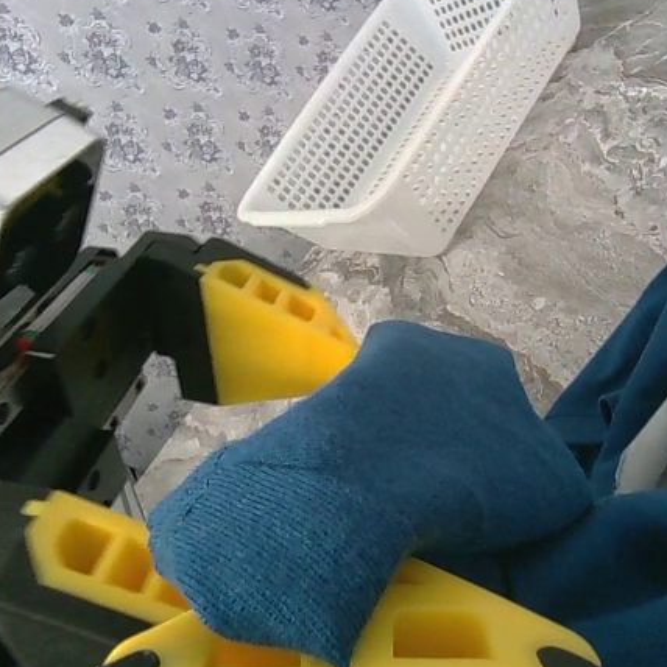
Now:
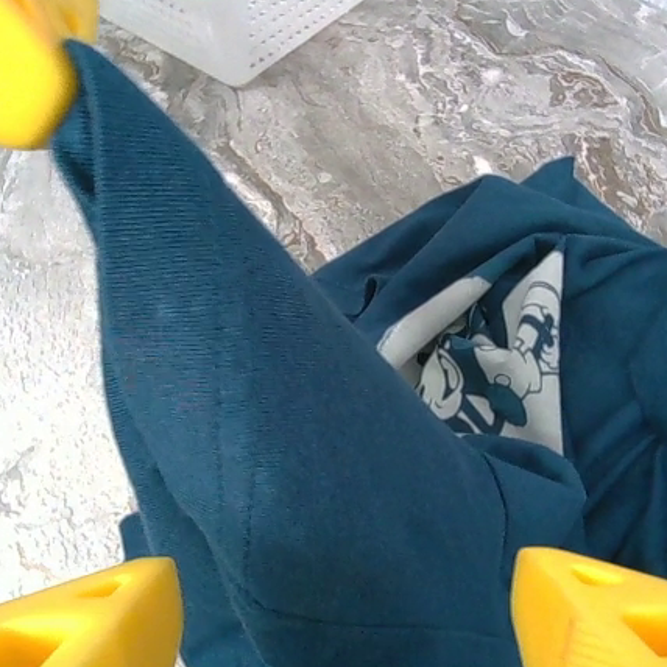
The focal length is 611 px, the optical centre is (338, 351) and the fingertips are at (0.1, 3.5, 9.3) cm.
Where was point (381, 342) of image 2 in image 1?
[618, 469]
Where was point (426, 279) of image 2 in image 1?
[655, 383]
